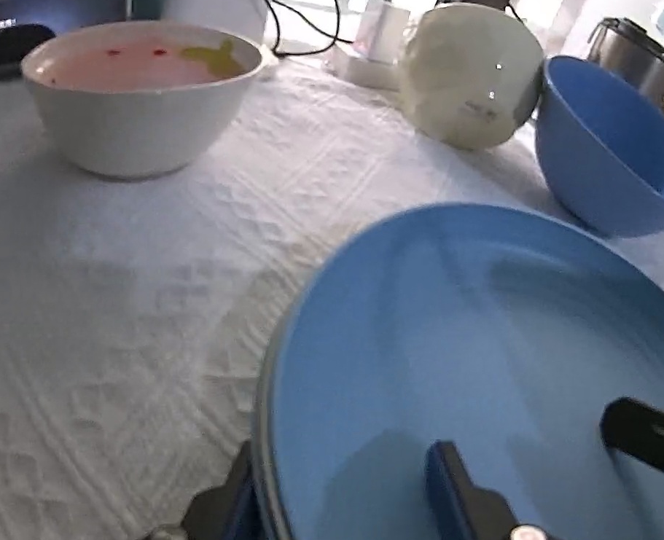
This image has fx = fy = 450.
**the depth at pixel (5, 418) (inches)?**
4.1

**Let me know the depth of pixel (228, 224). Use inches.**
7.6

**Can you measure pixel (228, 224) to pixel (5, 418) (inches)?**
4.8

**Identify whichever of pixel (526, 39) and pixel (227, 445) lies farther from the camera.**
pixel (526, 39)

